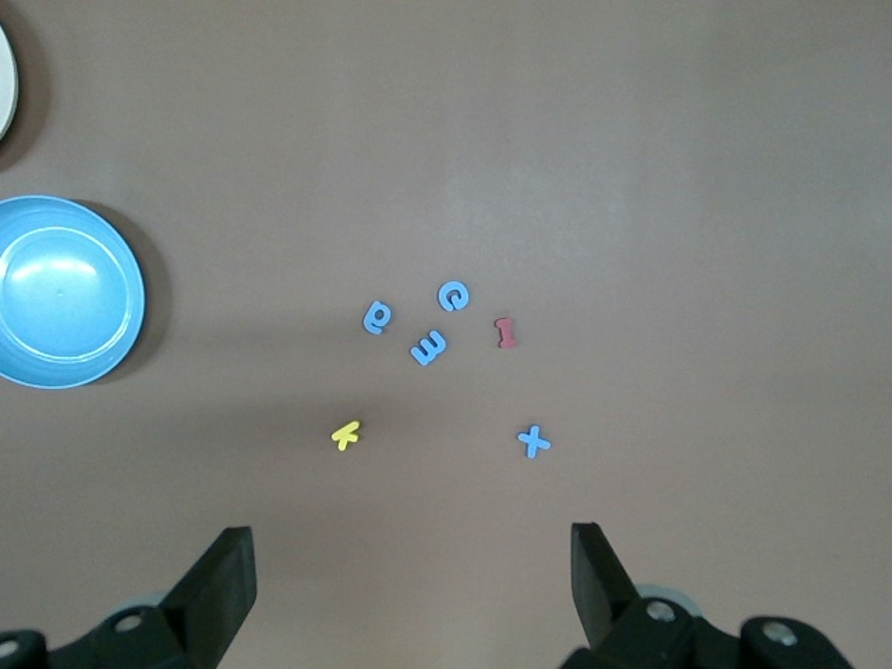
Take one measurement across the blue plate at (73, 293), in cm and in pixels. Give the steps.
Real span ≈ 19.1 cm
Opposite edges: (72, 202), (72, 386)
Span in pixels = 386 − 202 = 184 px
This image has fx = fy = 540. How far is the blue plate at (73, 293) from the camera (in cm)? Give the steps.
Distance = focal length × real span ÷ span in pixels = 540 × 19.1 ÷ 184 = 56.1 cm
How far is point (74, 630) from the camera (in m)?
0.622
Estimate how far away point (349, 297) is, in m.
0.581
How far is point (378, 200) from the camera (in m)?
0.569
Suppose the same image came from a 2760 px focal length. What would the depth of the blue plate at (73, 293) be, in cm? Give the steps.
Distance = focal length × real span ÷ span in pixels = 2760 × 19.1 ÷ 184 = 286.5 cm
